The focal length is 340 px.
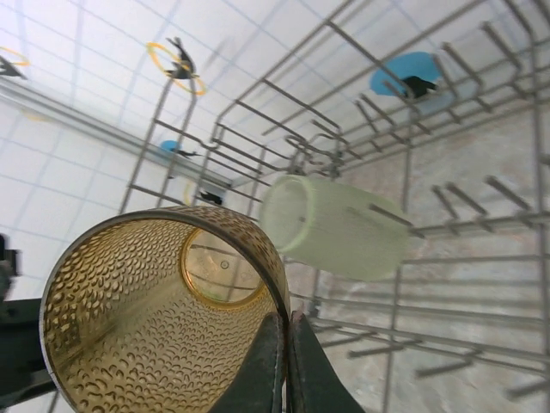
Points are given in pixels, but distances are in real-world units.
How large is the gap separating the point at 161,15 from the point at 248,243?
1.347 feet

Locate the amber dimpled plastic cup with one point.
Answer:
(129, 318)

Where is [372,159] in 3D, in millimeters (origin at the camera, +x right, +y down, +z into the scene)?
(119, -60, 427)

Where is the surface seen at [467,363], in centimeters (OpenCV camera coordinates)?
(14.1, 11.6, 24.7)

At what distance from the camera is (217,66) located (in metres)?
0.463

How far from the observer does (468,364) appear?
0.811 feet

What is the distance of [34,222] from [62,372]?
0.702 metres

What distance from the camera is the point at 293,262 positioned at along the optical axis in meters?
0.488

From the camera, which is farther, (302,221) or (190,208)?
(302,221)

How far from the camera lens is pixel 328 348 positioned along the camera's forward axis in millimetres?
375

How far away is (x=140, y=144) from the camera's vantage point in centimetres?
76.3

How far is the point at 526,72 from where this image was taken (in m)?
0.299

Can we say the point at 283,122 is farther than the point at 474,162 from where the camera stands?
Yes

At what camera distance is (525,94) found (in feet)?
0.931

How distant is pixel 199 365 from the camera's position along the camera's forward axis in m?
0.128

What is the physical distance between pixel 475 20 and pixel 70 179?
2.444 feet

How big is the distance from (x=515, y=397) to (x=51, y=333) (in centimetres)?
27.0

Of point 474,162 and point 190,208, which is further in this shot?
point 474,162
